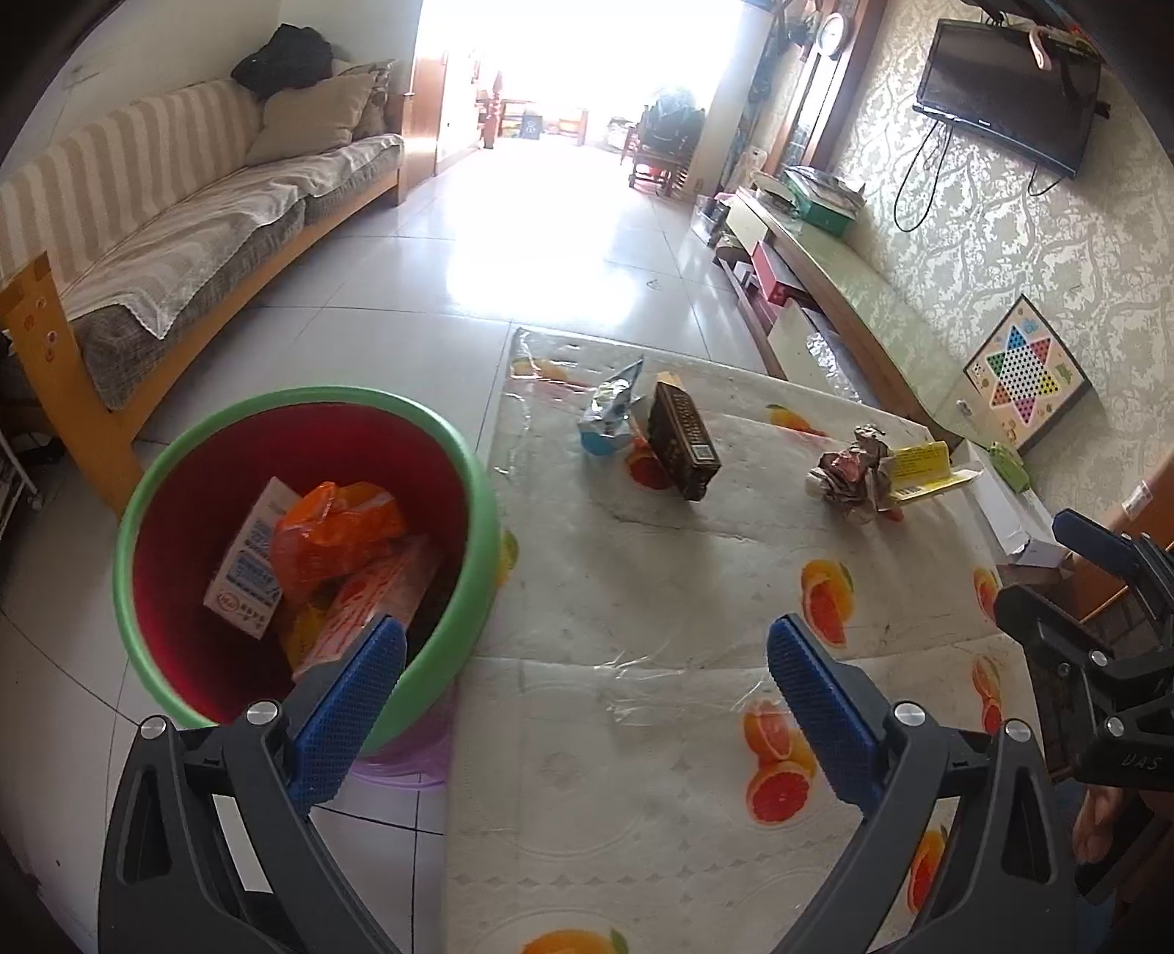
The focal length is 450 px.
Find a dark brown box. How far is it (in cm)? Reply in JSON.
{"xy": [683, 441], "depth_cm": 28.2}
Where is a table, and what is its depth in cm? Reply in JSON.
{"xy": [661, 808], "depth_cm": 18.4}
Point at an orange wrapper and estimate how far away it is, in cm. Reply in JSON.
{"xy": [331, 529], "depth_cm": 24.6}
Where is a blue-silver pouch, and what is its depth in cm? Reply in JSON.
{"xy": [607, 412], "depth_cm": 30.5}
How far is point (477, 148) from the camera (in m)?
2.797
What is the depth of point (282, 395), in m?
0.261
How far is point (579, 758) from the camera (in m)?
0.195
